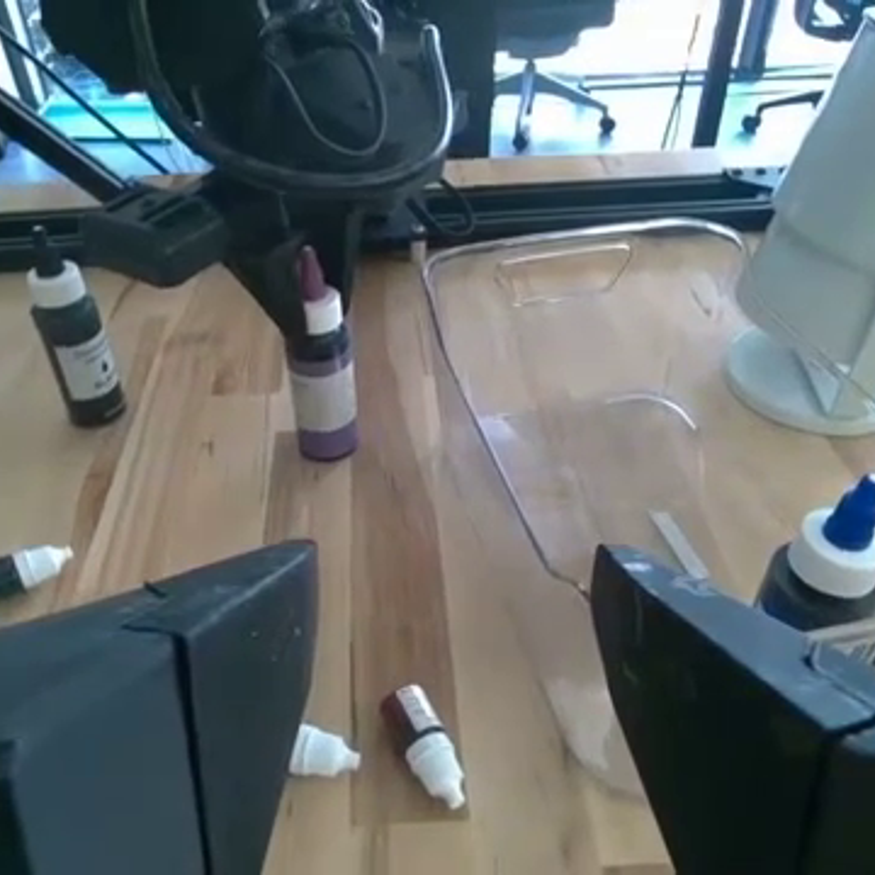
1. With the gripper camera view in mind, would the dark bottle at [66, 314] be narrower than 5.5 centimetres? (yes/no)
Yes.
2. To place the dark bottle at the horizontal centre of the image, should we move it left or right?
Right.
